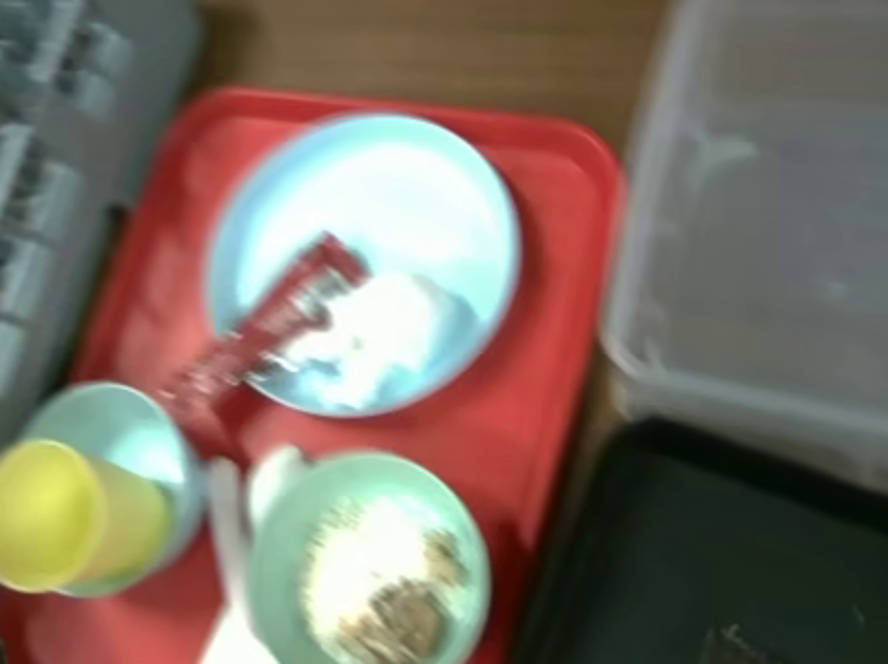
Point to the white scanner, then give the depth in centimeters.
Can't see any white scanner
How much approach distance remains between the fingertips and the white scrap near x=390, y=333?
31.9 centimeters
